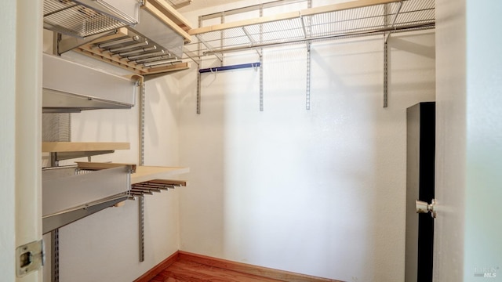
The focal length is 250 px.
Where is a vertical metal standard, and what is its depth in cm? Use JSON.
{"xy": [141, 163], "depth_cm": 203.9}
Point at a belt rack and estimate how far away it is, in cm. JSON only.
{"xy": [154, 187], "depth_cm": 161.3}
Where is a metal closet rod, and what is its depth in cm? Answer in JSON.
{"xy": [230, 67], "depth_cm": 225.9}
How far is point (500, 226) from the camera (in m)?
0.645
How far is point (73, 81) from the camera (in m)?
0.949
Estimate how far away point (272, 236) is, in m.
2.169
